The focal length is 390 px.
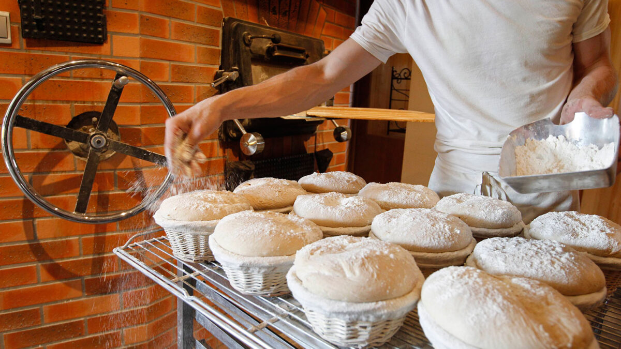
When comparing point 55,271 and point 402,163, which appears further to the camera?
point 402,163

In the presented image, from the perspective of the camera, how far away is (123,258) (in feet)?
3.13

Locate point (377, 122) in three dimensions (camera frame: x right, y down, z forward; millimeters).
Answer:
(665, -513, 3910)

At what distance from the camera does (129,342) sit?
1779 mm

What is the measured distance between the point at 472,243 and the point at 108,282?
1.52 metres

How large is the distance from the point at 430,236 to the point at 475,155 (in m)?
0.60

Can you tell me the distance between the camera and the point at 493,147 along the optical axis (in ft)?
4.00

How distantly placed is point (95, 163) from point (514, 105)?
4.64ft

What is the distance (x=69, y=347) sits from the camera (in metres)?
1.65

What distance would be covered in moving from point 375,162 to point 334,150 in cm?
121

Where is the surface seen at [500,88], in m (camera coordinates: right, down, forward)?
(0.57, -0.26, 1.19)

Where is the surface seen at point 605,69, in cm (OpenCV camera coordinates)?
(84, -30, 112)

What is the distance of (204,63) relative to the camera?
186 centimetres

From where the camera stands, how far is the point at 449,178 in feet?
4.40

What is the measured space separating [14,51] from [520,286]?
1.65 m

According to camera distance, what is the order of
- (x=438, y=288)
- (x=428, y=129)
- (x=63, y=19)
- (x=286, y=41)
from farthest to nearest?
(x=428, y=129) → (x=286, y=41) → (x=63, y=19) → (x=438, y=288)

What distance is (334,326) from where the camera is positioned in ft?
1.98

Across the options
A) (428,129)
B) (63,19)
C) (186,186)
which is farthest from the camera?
(428,129)

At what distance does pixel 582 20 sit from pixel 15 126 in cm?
179

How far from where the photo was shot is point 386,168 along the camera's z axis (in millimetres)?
3891

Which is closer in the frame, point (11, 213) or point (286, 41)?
point (11, 213)

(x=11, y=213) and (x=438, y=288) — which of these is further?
(x=11, y=213)

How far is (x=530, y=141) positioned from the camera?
3.21 feet
